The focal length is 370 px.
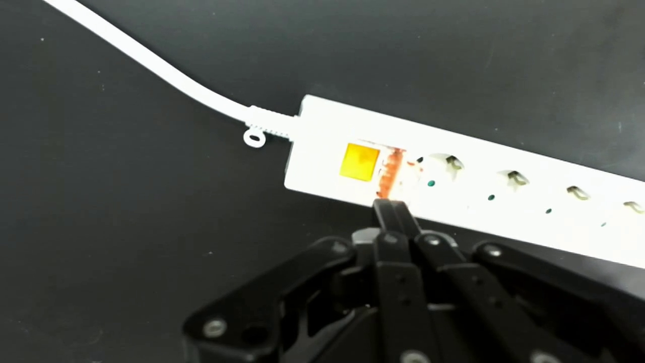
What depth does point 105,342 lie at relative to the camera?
317 mm

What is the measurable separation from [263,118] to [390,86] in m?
0.08

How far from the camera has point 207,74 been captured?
22.8 centimetres

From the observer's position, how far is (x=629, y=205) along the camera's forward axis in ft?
0.81

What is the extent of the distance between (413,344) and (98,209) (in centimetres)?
26.1

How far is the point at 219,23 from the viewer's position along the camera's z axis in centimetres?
21.6

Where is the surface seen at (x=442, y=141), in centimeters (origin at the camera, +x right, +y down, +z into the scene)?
(7.1, -2.5, 22.3)

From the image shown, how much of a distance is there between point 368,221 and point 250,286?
0.599 ft

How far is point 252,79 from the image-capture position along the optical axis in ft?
0.76

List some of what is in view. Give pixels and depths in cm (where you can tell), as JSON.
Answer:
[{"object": "long white plastic extension cable", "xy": [473, 184]}, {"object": "black table", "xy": [151, 241], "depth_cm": 27.6}]

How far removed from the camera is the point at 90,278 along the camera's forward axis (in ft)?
0.95

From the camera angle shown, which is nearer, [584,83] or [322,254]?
[322,254]

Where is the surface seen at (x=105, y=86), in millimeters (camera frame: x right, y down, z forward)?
(-135, -60, 228)

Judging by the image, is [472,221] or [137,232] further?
[137,232]

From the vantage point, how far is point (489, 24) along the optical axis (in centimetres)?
22.3

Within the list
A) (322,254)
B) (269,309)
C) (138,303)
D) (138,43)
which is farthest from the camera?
(138,303)

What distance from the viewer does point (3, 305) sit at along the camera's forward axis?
0.30 meters
